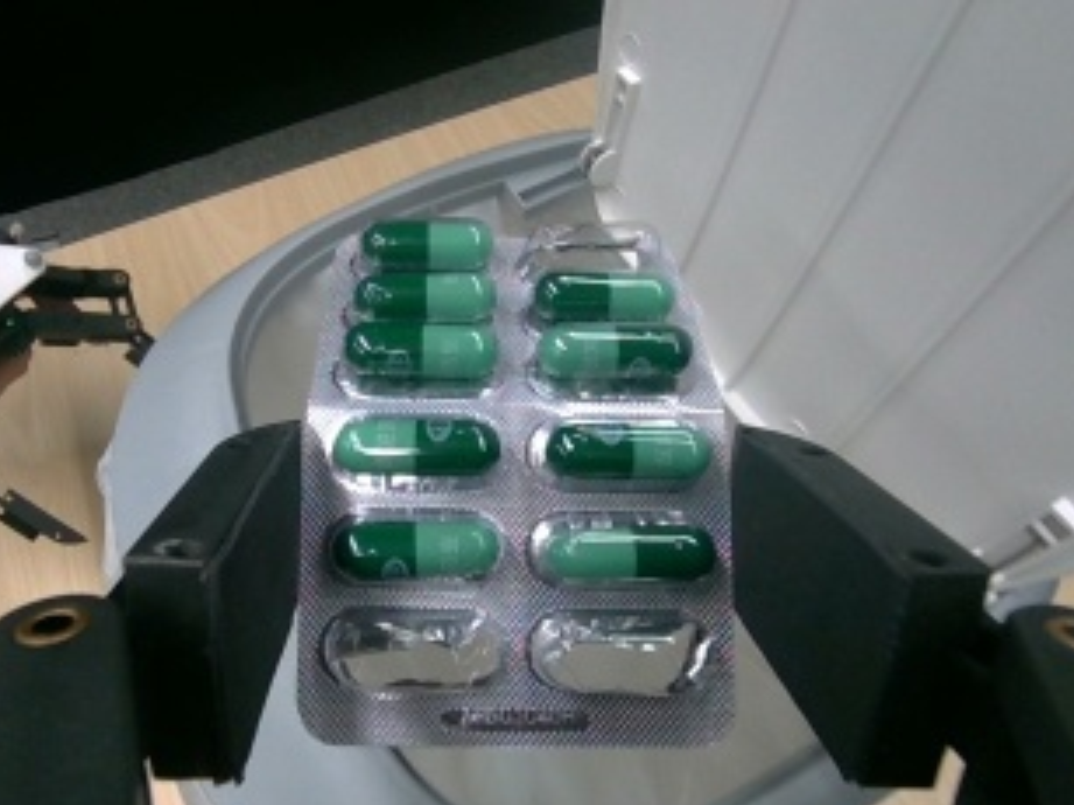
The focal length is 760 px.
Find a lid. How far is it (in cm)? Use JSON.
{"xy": [897, 166], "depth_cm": 14.3}
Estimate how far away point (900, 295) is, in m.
0.15
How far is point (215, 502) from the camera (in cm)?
7.4
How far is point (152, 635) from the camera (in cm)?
6.5
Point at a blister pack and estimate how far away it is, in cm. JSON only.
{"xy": [516, 610], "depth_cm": 8.3}
